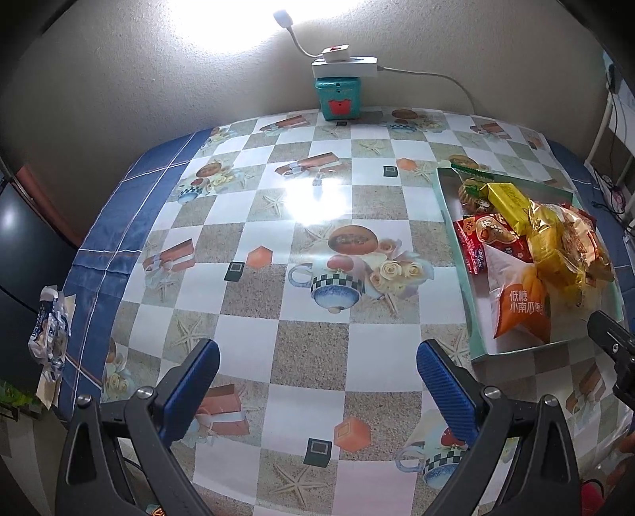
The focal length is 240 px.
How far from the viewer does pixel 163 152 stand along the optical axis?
0.486 metres

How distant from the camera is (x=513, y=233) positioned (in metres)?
0.192

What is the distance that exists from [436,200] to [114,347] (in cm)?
47.0

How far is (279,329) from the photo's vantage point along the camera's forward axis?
22.5 centimetres

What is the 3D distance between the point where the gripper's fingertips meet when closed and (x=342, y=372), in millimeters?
86

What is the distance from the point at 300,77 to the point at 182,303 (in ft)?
1.558

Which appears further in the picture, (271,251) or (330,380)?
(271,251)

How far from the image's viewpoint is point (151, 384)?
207 mm

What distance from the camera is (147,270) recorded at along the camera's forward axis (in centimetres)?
28.8

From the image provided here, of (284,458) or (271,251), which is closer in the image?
(284,458)

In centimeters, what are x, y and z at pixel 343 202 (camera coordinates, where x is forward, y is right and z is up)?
(29.3, 3.3, 8.8)

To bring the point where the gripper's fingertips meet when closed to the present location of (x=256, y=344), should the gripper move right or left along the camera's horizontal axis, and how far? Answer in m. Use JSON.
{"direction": "left", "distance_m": 0.057}

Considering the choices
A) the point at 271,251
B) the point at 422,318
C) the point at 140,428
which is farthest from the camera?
the point at 271,251

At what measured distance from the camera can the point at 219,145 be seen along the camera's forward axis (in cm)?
42.9

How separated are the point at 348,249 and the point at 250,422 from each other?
198 mm

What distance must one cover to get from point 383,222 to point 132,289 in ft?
1.148

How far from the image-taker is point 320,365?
20.3 cm

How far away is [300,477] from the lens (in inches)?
5.92

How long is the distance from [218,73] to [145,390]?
587mm

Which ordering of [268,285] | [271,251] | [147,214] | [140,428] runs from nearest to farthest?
[140,428] < [268,285] < [271,251] < [147,214]

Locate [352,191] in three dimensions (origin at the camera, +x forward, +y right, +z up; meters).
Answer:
(0.300, 0.046, 0.105)

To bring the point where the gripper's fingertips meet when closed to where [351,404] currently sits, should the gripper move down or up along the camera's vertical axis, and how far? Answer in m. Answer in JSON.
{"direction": "down", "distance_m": 0.075}

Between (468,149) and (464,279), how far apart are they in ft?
0.929

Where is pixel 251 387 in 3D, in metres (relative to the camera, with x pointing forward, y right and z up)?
(0.199, -0.059, -0.105)

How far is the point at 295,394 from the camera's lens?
0.192 meters

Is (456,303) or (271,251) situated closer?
(456,303)

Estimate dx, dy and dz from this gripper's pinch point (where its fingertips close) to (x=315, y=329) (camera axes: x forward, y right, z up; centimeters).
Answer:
(9.0, 0.0, -1.7)
